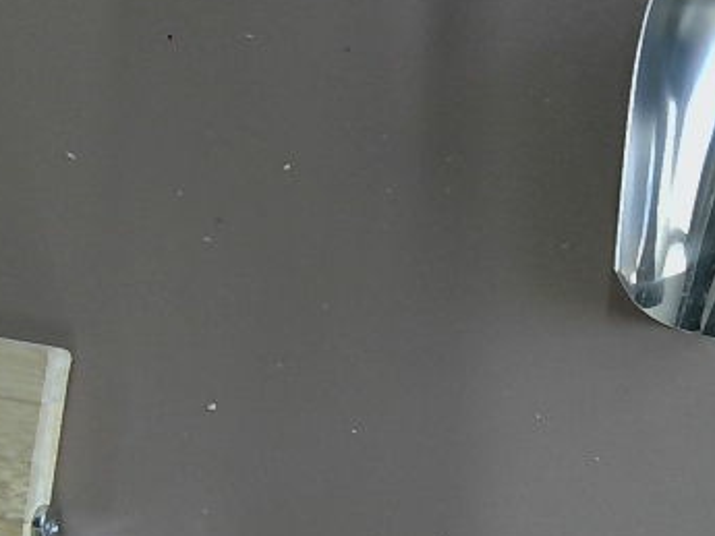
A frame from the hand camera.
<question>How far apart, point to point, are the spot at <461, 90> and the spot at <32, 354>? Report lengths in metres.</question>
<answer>0.186 m</answer>
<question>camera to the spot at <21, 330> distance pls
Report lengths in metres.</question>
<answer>0.385 m</answer>
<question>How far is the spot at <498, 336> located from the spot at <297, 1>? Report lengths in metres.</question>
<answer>0.147 m</answer>
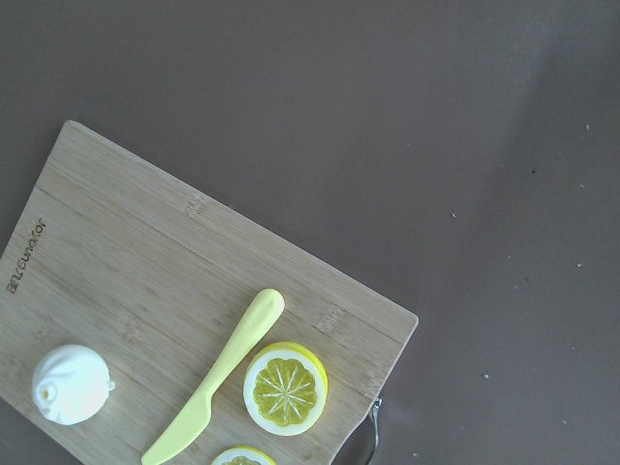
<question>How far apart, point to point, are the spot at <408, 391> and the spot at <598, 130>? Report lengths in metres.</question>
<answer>0.217 m</answer>
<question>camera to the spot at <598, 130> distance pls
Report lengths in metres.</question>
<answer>0.293 m</answer>
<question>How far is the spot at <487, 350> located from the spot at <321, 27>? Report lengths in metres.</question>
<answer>0.264 m</answer>
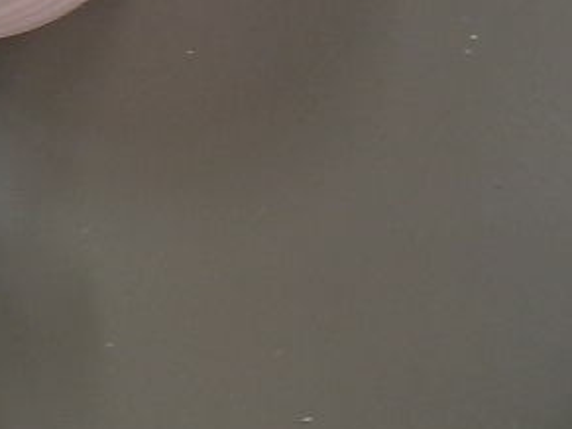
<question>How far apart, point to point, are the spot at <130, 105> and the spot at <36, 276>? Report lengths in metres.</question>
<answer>0.087 m</answer>
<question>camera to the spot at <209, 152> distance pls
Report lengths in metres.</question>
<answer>0.410 m</answer>
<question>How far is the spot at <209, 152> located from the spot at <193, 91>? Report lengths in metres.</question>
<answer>0.030 m</answer>
